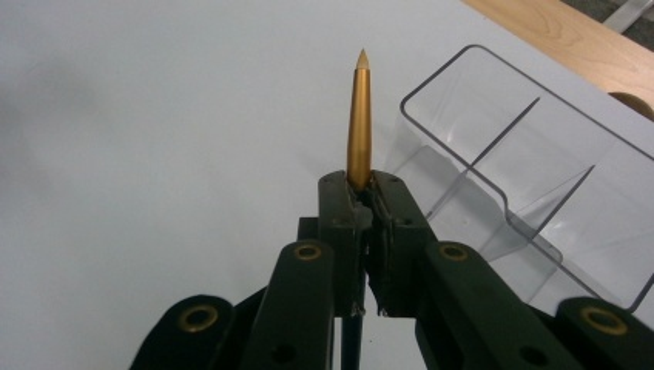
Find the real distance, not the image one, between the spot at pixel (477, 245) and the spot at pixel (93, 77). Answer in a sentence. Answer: Measured in 3D, the distance from the spot at pixel (477, 245) to the spot at pixel (93, 77) is 34.9cm.
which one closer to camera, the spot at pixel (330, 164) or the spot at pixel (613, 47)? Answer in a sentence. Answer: Of the two, the spot at pixel (330, 164) and the spot at pixel (613, 47), the one nearest the camera is the spot at pixel (330, 164).
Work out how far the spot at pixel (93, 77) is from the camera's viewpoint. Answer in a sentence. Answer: The estimated depth of the spot at pixel (93, 77) from the camera is 29.9cm.
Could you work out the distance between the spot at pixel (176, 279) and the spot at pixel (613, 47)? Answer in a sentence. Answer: The Euclidean distance from the spot at pixel (176, 279) to the spot at pixel (613, 47) measures 44.3cm.
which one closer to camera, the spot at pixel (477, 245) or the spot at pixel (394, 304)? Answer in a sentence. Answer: Measured from the camera, the closer of the spot at pixel (477, 245) and the spot at pixel (394, 304) is the spot at pixel (394, 304).
